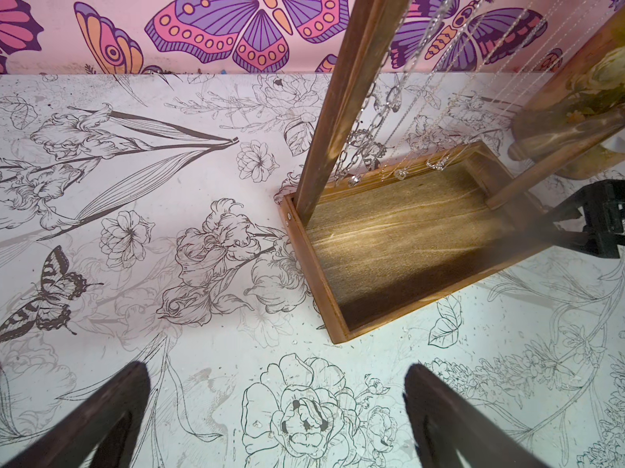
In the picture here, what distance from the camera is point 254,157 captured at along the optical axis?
1.124 feet

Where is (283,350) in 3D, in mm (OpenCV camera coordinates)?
(-30, 105, 255)

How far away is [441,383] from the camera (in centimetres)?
9.1

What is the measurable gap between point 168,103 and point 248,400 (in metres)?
0.364

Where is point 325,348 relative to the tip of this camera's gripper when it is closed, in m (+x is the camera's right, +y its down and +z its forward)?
(0.024, 0.057, 0.171)

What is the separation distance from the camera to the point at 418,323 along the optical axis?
302 millimetres

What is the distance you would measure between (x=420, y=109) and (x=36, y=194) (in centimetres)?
54.9

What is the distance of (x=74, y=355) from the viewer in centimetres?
20.8

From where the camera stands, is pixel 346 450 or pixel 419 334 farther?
pixel 419 334

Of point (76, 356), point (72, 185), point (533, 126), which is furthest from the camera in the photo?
point (533, 126)

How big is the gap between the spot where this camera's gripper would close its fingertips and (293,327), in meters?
0.176

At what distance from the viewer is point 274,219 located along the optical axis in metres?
0.312

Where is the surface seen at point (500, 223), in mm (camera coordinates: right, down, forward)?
(246, -14, 387)

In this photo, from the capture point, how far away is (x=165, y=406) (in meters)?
0.212

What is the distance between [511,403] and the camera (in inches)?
11.46

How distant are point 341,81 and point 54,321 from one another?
0.307 metres

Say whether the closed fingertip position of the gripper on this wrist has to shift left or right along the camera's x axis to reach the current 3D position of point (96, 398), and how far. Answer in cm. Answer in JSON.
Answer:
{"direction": "left", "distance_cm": 4.6}

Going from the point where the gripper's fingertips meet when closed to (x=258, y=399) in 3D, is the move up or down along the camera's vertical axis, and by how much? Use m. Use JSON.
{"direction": "down", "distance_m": 0.090}

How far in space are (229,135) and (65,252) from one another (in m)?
0.229

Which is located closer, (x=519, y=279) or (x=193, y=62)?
(x=519, y=279)

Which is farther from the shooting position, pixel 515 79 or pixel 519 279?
pixel 515 79

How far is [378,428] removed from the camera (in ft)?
0.820

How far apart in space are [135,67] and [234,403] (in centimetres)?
46.2

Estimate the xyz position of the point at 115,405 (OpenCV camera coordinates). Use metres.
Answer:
(-0.054, 0.045, 0.067)

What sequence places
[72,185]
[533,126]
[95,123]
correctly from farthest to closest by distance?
[533,126] > [95,123] > [72,185]

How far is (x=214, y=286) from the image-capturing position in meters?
0.263

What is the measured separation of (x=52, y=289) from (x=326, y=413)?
28.1 cm
